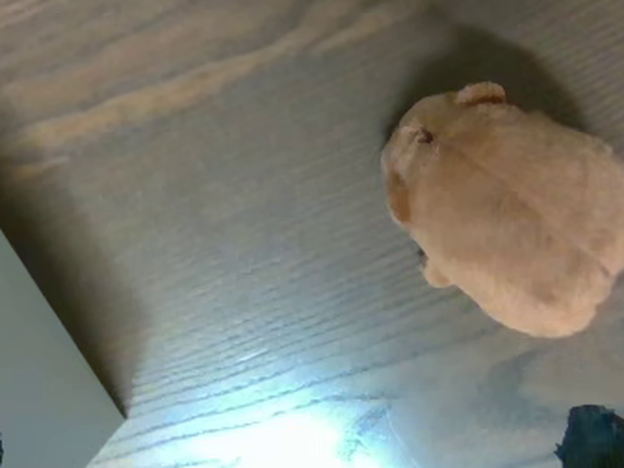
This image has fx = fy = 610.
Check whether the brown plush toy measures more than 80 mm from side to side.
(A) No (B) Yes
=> B
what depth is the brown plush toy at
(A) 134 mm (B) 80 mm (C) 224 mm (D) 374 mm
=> C
